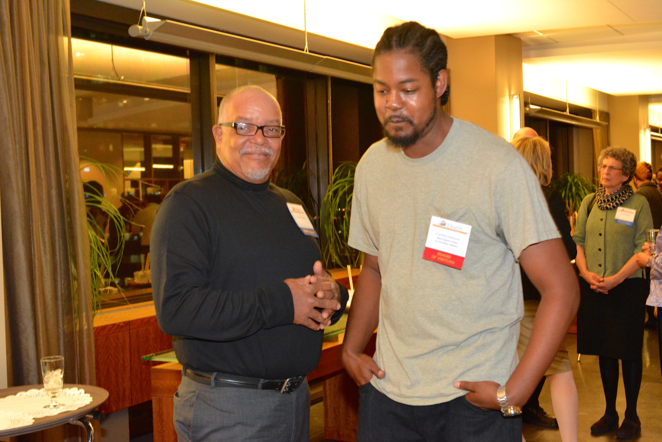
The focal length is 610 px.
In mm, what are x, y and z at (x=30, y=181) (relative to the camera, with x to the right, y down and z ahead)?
(-1284, -167, 2596)

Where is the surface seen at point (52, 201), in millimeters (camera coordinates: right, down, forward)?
(-1245, -89, 2711)

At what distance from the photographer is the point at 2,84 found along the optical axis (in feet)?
8.05

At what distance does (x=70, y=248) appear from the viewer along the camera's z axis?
2795 mm

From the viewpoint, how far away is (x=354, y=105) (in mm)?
5840

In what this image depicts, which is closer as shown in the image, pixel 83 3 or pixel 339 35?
pixel 83 3

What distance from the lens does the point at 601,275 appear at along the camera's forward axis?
3.81 m

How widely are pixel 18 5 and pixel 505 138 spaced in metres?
4.89

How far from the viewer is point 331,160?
17.8ft

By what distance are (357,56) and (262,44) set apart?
1.80 metres

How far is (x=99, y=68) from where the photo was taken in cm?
362

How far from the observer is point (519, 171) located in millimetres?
1357

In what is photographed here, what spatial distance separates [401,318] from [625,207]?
112 inches

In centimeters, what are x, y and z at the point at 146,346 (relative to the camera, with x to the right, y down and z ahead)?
(-101, 68, 331)

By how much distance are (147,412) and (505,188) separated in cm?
314

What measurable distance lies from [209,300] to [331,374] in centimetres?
199

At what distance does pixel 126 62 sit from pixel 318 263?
8.39 feet

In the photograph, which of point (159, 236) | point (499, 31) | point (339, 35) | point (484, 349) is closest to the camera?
point (484, 349)

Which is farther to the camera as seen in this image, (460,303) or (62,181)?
(62,181)

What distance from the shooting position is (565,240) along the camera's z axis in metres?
2.80

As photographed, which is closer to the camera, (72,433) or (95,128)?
(72,433)

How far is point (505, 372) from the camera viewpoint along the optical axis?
1373 mm

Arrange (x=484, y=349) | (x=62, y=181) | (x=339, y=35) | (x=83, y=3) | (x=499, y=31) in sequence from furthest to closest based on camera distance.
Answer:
(x=499, y=31) > (x=339, y=35) > (x=83, y=3) > (x=62, y=181) > (x=484, y=349)
